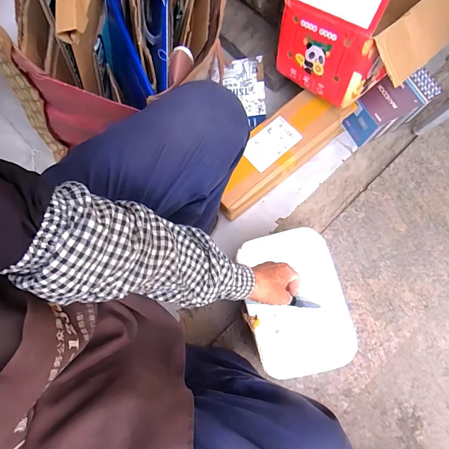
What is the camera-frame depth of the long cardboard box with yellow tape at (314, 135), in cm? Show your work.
Edge pixels: (222, 210), (354, 104)
Physical size parallel to the image plane ~ 39.8 cm
Size in the image = sqrt((354 - 222)**2 + (210 - 104)**2) = 169 px
Focal length ~ 310 px
Distance = focal length * physical size / size in the image = 310 * 39.8 / 169 = 73.0 cm
